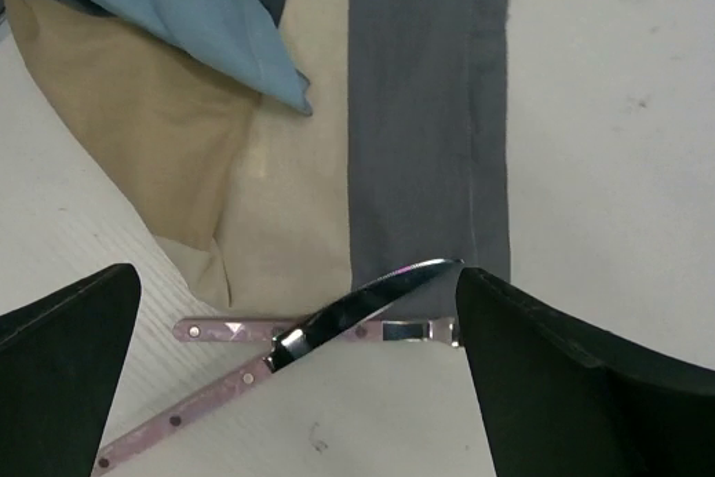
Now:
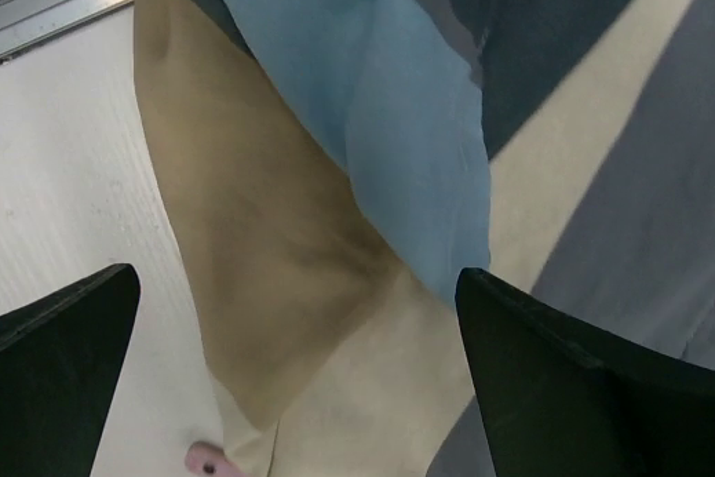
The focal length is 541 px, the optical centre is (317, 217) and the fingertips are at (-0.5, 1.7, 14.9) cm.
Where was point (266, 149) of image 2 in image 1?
[127, 63]
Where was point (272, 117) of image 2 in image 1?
[121, 40]
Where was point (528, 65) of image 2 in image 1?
out of view
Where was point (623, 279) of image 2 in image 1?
[401, 55]
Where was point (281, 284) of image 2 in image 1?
[173, 142]
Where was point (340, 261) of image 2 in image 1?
[205, 114]
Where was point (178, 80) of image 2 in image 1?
[51, 45]
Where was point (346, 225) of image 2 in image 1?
[197, 92]
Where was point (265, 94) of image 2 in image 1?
[110, 29]
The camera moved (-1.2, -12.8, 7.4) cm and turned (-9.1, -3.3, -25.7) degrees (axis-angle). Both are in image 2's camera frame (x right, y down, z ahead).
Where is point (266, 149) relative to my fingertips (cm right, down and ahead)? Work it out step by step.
Match in image 1: (127, 63)
Lens distortion: small
Corrected for the turn = (127, 63) rotated by (9.1, 3.3, 25.7) degrees = (258, -95)
Shift in y = -95 − 149 = -244 px
Pixels from centre = -95 − 217 = -312 px
Depth = (focal length × move down − pixels from centre × move ahead) ÷ shift = (541 × (-12.8) − (-312) × 7.4) ÷ (-244) = (-6924.8 − (-2308.8)) ÷ (-244) = -4616 ÷ (-244) = 18.9 cm
Right of the camera = (x − centre x) × depth ÷ focal length = (266 − 317) × 18.9 ÷ 541 = -1.8 cm
Down from the camera = (y − centre y) × depth ÷ focal length = (149 − 217) × 18.9 ÷ 541 = -2.4 cm
Offset = (right, down, depth) − fingertips = (-1.8, -2.4, 18.9) − (-0.5, 1.7, 14.9) = (-1.3, -4.1, 4.0) cm
Between the fingers? no
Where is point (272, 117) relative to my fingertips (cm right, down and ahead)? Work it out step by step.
Match in image 1: (121, 40)
Lens distortion: small
Corrected for the turn = (121, 40) rotated by (9.1, 3.3, 25.7) degrees = (262, -122)
Shift in y = -122 − 117 = -239 px
Pixels from centre = -122 − 217 = -339 px
Depth = (focal length × move down − pixels from centre × move ahead) ÷ shift = (541 × (-12.8) − (-339) × 7.4) ÷ (-239) = (-6924.8 − (-2508.6)) ÷ (-239) = -4416.2 ÷ (-239) = 18.5 cm
Right of the camera = (x − centre x) × depth ÷ focal length = (272 − 317) × 18.5 ÷ 541 = -1.5 cm
Down from the camera = (y − centre y) × depth ÷ focal length = (117 − 217) × 18.5 ÷ 541 = -3.4 cm
Offset = (right, down, depth) − fingertips = (-1.5, -3.4, 18.5) − (-0.5, 1.7, 14.9) = (-1.0, -5.1, 3.6) cm
Between the fingers? no
